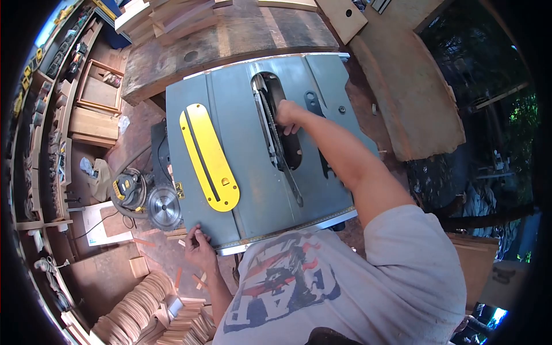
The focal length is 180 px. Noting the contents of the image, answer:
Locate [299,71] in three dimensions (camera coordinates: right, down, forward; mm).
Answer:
(83, -342, 547)

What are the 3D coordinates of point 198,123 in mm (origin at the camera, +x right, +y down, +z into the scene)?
(-228, -134, 475)

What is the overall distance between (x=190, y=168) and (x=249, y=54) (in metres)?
0.471

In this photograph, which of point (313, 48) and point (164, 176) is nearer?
point (313, 48)

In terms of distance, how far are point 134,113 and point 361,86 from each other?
2295 millimetres

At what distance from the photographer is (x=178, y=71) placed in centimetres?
53.0

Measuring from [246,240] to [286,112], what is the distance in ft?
1.219

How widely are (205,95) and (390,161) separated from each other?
1.707 m

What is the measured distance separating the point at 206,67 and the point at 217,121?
0.276 meters

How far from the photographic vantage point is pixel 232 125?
50.4cm

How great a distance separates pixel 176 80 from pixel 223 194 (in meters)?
0.496

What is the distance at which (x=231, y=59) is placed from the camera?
1.855ft

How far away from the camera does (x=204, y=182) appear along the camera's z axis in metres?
0.454

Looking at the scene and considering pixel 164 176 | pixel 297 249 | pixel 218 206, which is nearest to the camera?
pixel 297 249

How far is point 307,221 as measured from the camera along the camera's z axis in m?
0.511

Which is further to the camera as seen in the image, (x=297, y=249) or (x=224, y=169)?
(x=224, y=169)

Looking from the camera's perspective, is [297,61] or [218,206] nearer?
[218,206]

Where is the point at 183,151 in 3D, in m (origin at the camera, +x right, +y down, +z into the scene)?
(-0.267, -0.051, 0.464)

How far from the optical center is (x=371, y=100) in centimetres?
154.4

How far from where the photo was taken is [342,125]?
1.734 feet

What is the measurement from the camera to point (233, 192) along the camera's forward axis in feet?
1.512

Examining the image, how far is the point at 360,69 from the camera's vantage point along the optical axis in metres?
1.562

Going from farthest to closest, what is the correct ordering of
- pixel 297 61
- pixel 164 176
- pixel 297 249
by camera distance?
pixel 164 176, pixel 297 61, pixel 297 249
